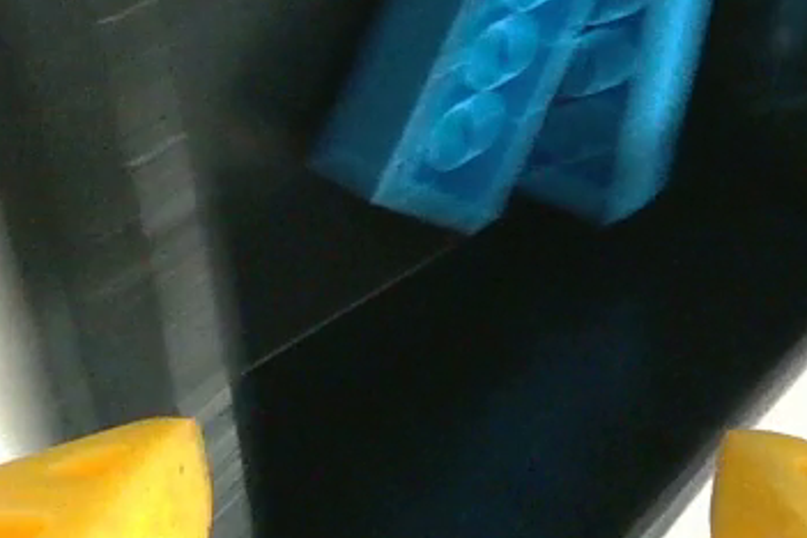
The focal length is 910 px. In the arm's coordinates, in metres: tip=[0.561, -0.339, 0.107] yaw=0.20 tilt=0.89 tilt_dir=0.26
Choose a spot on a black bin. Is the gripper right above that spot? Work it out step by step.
Black bin: at (58, 178)
Spot straight below the gripper: (233, 329)
Gap right in the image ≈ -0.017 m
Gap up in the image ≈ 0.027 m
Image right, in the arm's axes = (cos(yaw), sin(yaw)) = (cos(0.20), sin(0.20)) = (0.980, 0.199)
Image up, in the arm's axes = (-sin(yaw), cos(yaw)) = (-0.199, 0.980)
Move = gap right * image right + gap up * image up = -0.017 * (0.980, 0.199) + 0.027 * (-0.199, 0.980) = (-0.022, 0.023) m
Target = tip + move = (0.561, -0.339) + (-0.022, 0.023) = (0.539, -0.316) m
Distance to move = sqrt((-0.022)^2 + 0.023^2) = 0.032 m
Lined up (within 0.02 m)? 0.032 >= 0.02, so no
